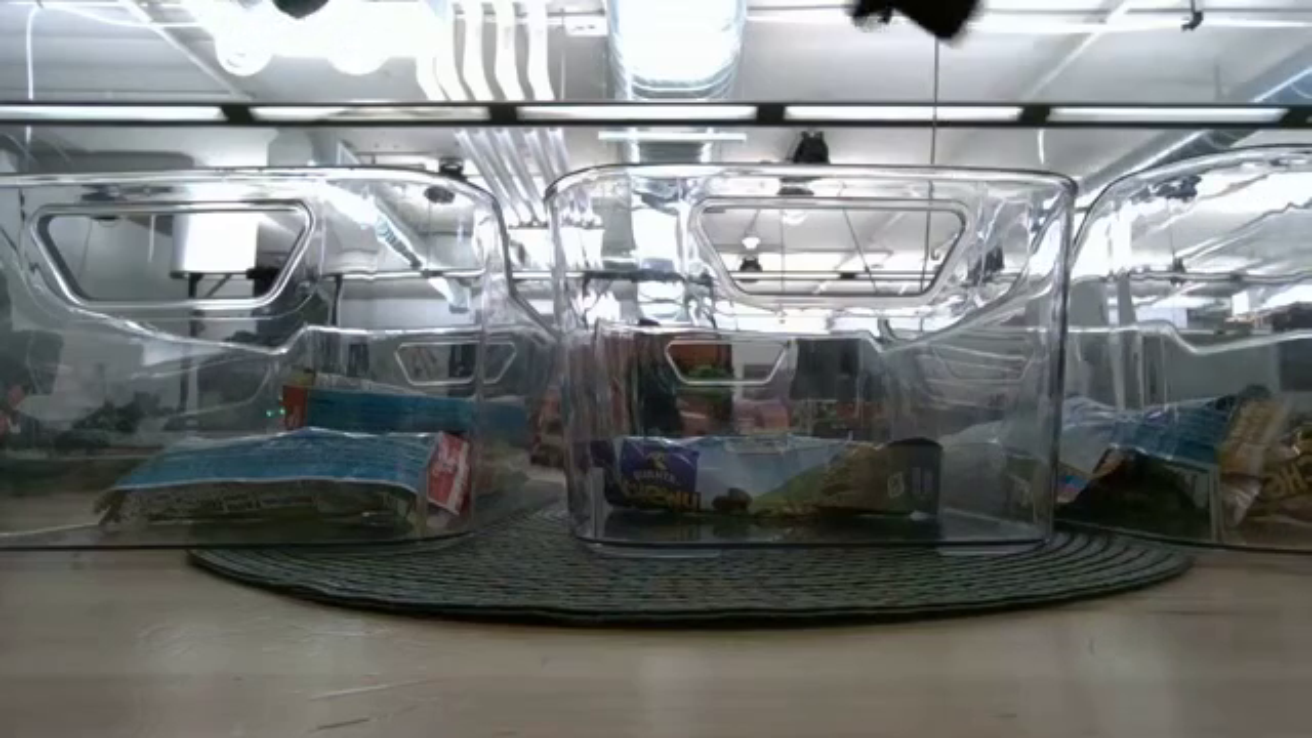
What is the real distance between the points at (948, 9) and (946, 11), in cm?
0.2
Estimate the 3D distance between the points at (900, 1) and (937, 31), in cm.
8.4
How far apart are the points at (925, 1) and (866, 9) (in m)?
0.102
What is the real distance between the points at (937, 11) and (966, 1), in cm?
3.2
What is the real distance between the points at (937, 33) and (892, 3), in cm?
8.9
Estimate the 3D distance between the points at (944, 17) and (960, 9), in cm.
2.4
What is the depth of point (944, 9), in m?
0.388
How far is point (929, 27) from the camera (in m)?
0.389
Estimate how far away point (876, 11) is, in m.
0.317
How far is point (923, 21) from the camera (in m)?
0.389
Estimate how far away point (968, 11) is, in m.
0.365
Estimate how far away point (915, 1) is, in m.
0.388
